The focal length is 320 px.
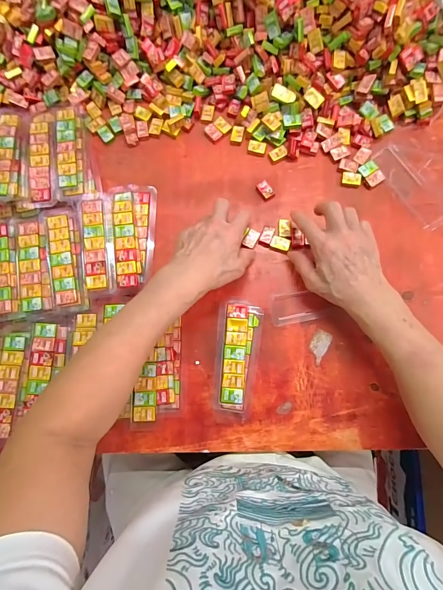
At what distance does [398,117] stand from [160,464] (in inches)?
24.90

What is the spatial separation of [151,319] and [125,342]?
0.034 metres

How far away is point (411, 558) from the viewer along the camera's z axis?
0.211 m

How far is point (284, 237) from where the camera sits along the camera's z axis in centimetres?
44.0

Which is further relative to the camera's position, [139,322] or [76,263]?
[76,263]

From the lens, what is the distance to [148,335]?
316mm

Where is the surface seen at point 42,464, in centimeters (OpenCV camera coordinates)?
(-14.1, 13.4, 24.9)

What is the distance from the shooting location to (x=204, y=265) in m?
0.350

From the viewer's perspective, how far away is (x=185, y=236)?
38.0 centimetres

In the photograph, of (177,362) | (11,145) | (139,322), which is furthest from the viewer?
(11,145)

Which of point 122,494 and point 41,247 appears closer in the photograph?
point 41,247

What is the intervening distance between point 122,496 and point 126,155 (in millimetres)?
532

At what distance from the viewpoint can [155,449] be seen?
39.7cm

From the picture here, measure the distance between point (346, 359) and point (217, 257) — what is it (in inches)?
8.50

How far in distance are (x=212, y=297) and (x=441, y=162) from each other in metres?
0.372

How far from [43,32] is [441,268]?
641 mm

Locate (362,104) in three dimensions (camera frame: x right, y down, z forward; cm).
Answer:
(20.4, -27.3, 46.9)

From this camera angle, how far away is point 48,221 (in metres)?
0.426

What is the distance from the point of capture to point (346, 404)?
39.9 centimetres

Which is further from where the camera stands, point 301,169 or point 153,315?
point 301,169

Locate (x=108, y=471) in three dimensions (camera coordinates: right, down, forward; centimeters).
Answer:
(-18.9, 29.6, 52.6)

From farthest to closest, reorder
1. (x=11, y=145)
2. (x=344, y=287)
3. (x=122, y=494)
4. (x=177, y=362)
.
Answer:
(x=122, y=494)
(x=11, y=145)
(x=177, y=362)
(x=344, y=287)

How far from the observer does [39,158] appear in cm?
45.3
